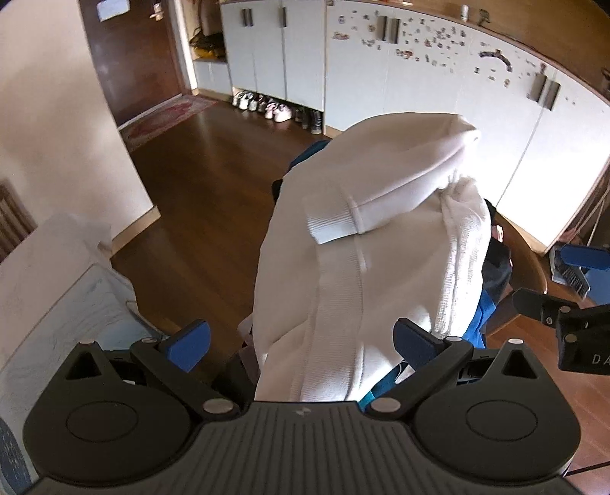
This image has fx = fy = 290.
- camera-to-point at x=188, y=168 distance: 1.78 metres.
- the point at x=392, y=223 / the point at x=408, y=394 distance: 0.18 metres.
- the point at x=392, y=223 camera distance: 0.23 metres.
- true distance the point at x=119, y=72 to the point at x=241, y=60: 1.40 metres.
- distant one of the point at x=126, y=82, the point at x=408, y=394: The point at x=126, y=82.
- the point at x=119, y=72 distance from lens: 2.09 metres.
